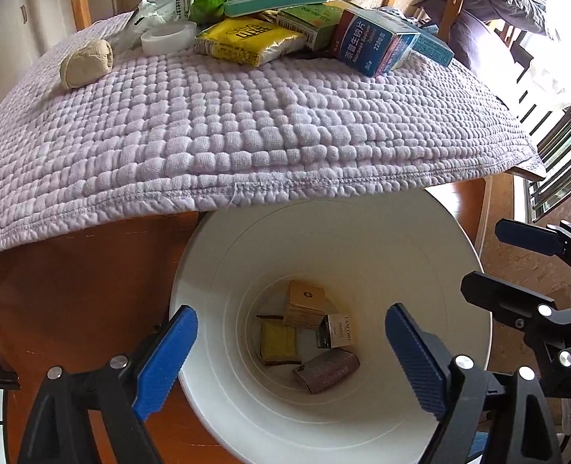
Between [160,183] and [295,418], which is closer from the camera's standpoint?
[160,183]

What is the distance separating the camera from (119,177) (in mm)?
95

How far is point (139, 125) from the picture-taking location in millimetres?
111

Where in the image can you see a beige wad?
(86,63)

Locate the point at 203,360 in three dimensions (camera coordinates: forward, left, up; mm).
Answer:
(164, 61, -94)

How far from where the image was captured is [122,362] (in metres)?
0.064

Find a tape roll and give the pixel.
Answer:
[168,37]

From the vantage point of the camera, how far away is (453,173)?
5.50 inches

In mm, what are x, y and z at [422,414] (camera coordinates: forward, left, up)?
(174, -134, -177)

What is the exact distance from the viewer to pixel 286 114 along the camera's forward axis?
4.87 inches

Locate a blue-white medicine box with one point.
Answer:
(371, 41)

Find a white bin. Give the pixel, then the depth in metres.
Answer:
(228, 420), 0.137 metres

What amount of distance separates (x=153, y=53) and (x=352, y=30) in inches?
6.24

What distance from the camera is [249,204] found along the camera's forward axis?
10.7cm

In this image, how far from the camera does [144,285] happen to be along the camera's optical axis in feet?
1.549

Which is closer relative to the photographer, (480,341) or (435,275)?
(480,341)

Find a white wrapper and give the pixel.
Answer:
(154, 12)

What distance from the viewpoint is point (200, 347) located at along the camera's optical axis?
166 millimetres

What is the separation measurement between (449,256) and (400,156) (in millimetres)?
157

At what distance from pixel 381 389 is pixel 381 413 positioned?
4.8 centimetres

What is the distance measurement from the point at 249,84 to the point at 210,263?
0.426 feet

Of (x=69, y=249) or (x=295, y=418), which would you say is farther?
(x=69, y=249)

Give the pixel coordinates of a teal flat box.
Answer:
(278, 1)
